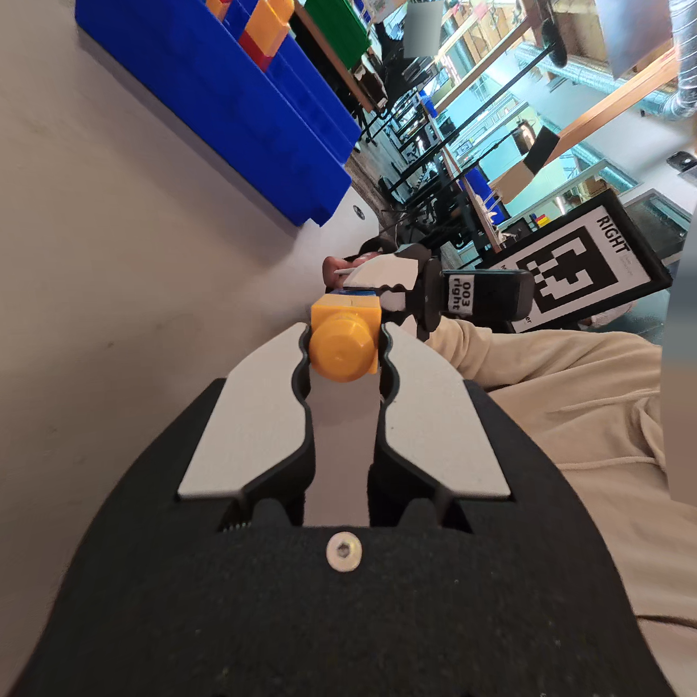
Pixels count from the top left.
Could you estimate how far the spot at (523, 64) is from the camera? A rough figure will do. around 493 centimeters
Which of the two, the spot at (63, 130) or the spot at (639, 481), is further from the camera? the spot at (639, 481)
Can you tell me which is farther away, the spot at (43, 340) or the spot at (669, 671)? the spot at (669, 671)
